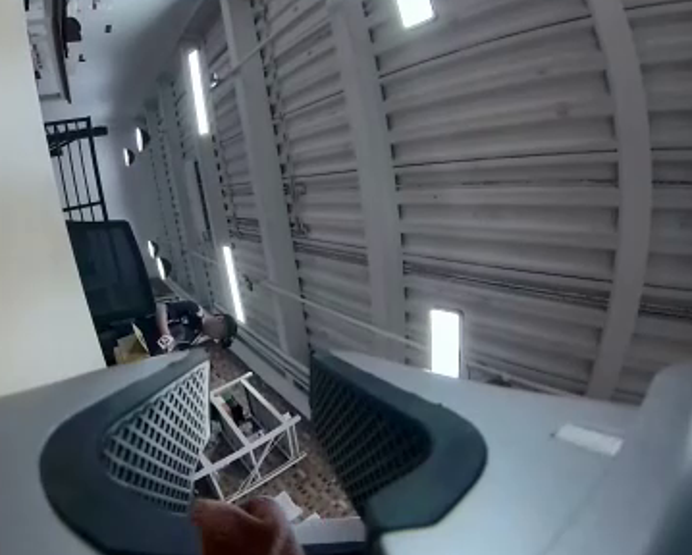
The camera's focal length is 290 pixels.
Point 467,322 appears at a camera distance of 250.5 centimeters.
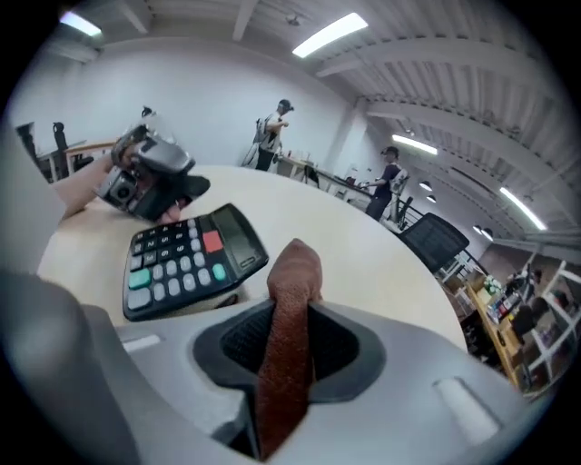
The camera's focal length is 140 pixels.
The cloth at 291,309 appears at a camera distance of 8.0 centimeters.
